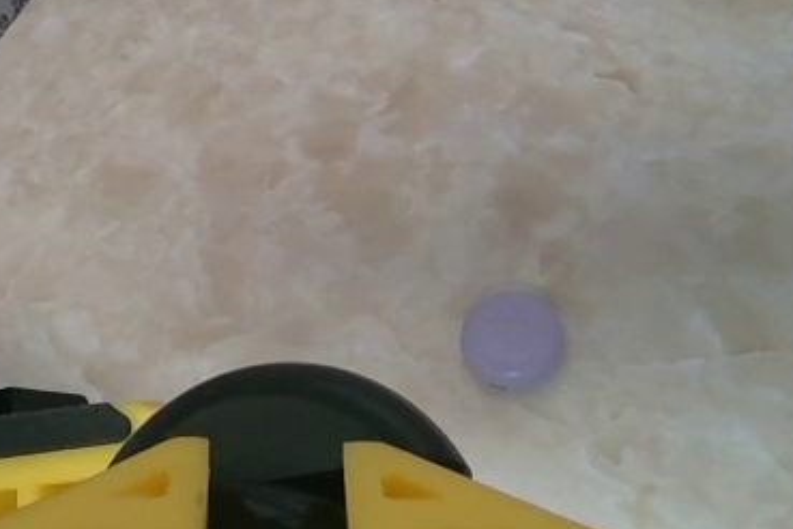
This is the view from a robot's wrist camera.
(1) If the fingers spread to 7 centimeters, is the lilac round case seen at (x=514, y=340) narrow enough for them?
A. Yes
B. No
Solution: A
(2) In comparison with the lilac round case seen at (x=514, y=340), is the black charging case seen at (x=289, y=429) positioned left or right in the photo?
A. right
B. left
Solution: B
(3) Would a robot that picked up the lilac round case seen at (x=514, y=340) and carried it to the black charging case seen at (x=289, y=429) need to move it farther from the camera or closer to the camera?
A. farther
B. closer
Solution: B
